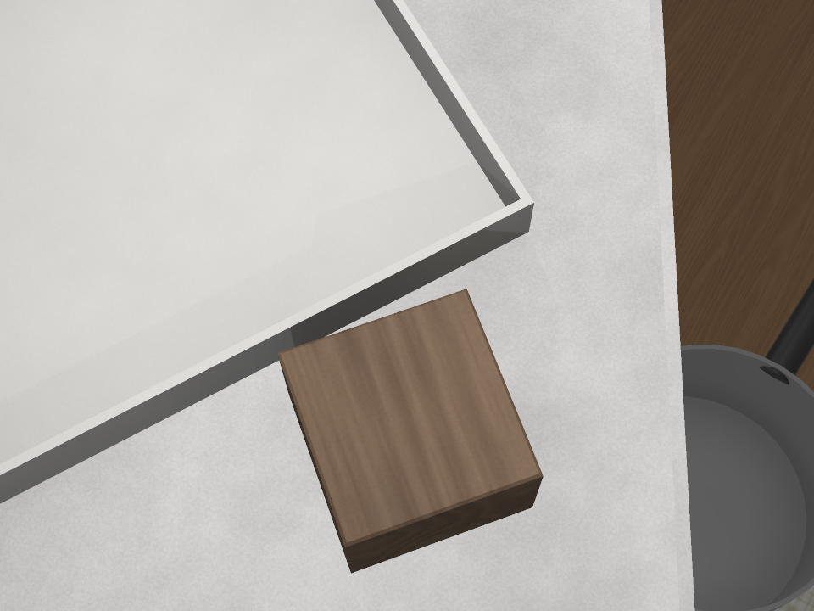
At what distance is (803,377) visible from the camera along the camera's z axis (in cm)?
160.6

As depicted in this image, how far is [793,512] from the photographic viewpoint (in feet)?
3.039

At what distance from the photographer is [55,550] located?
0.375 meters

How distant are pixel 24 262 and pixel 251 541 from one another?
10.6cm

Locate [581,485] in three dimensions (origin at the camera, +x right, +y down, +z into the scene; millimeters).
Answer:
(48, 49, 380)

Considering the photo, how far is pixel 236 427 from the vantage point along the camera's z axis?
1.269 feet

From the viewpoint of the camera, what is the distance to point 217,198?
0.409 metres

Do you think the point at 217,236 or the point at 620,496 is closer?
the point at 620,496

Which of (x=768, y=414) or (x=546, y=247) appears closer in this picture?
(x=546, y=247)

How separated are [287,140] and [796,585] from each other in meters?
0.575

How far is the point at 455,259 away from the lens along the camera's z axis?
0.396 meters

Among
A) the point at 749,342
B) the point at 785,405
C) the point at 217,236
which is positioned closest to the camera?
the point at 217,236

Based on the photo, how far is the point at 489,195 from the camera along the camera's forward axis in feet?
1.342

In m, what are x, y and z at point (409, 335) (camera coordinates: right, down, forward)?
(0.001, 0.008, 0.358)

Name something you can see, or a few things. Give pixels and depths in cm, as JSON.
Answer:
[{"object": "block", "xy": [410, 429], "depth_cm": 34.9}]

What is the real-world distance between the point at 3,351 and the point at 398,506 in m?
0.128

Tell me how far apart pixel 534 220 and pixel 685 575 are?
11.1 cm

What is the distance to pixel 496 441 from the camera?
1.140 ft
